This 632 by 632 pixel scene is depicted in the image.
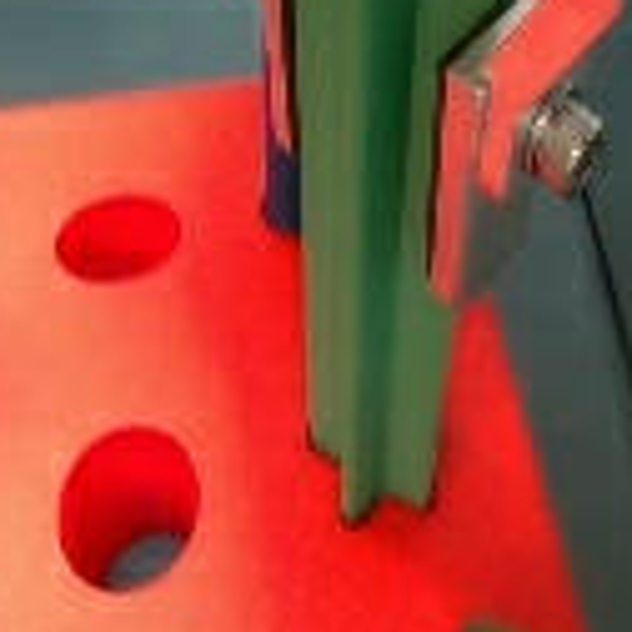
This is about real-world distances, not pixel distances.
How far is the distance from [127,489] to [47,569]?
1.31 inches

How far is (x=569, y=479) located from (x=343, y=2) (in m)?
0.18

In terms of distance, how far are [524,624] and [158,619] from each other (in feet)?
0.29

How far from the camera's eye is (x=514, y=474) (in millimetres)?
210

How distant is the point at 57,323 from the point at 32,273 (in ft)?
0.06

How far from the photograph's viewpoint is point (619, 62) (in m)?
0.33

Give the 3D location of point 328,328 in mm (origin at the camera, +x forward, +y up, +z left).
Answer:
(181, -2, -3)

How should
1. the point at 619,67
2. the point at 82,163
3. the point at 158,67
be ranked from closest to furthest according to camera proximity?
the point at 82,163, the point at 619,67, the point at 158,67

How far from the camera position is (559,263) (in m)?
0.31

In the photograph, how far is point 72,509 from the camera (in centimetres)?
20.9

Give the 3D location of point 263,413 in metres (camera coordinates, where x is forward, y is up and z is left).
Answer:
(0.216, -0.020, 0.014)

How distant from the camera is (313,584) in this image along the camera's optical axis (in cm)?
19.5

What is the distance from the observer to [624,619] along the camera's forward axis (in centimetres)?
24.2

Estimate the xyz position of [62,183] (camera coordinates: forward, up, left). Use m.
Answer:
(0.253, 0.032, 0.080)

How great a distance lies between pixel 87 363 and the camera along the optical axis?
0.22 m

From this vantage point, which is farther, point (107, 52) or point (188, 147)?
point (107, 52)

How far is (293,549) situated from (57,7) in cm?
26.1

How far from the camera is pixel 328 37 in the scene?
13.7 cm

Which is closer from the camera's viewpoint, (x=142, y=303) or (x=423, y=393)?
(x=423, y=393)

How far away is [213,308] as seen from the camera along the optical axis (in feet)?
0.76

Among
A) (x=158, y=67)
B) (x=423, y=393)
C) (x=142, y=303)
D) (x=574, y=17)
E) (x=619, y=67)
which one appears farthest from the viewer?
(x=158, y=67)

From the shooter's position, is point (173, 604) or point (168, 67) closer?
point (173, 604)

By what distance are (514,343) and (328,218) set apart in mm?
149
